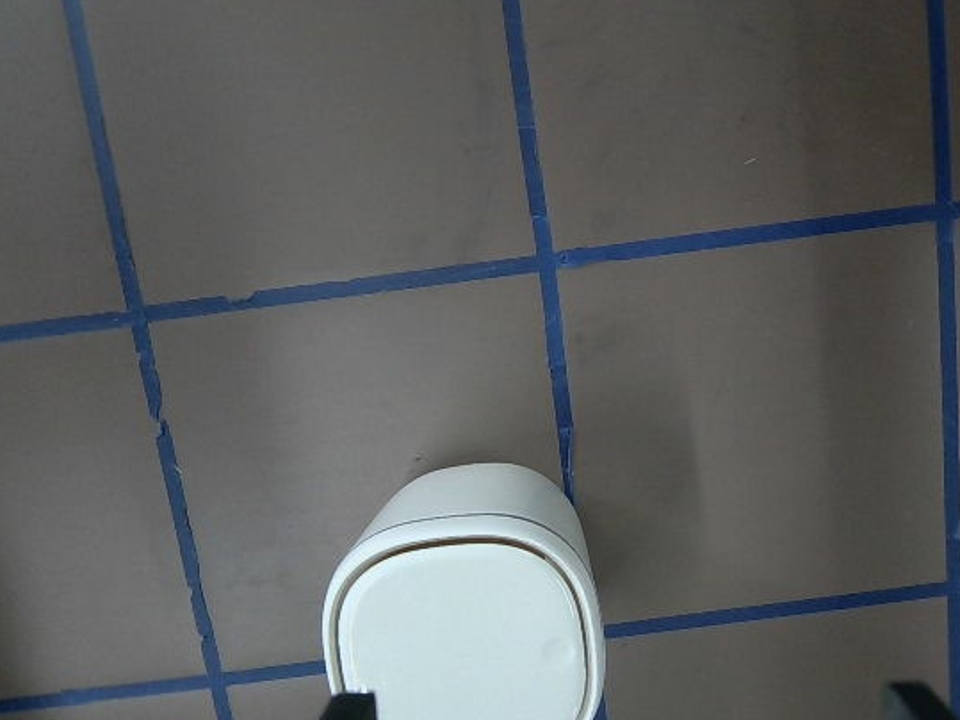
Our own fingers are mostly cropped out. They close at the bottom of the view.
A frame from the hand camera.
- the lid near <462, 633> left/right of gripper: Left.
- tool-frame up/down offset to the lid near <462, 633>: Down 0.07 meters.
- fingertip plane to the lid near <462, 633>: 0.22 meters.
